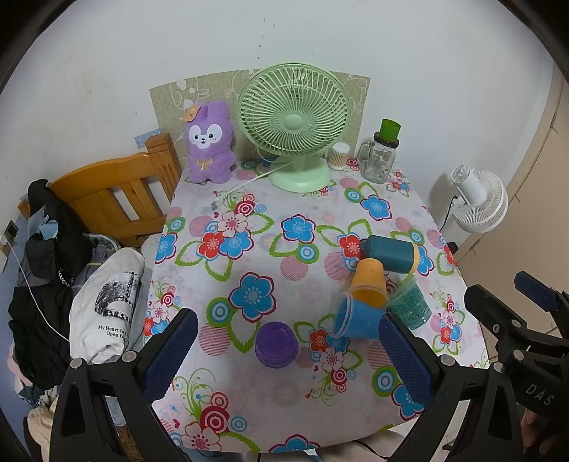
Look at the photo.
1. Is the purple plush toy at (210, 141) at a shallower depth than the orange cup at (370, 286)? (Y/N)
N
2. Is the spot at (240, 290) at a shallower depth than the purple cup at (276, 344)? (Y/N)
N
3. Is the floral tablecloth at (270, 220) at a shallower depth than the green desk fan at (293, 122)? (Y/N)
N
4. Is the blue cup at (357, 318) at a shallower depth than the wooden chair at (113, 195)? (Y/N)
Y
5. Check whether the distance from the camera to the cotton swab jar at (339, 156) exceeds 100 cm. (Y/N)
N
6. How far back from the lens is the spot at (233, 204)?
20.5 in
